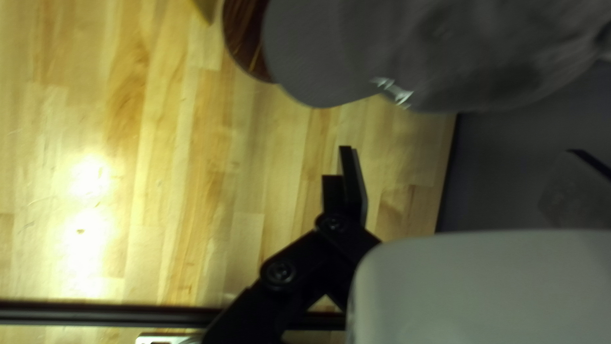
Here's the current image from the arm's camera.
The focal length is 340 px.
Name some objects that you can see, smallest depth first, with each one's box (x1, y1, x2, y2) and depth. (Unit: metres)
1. black metal rail: [0, 301, 345, 331]; 0.446 m
2. brown wooden bowl: [222, 0, 275, 83]; 0.456 m

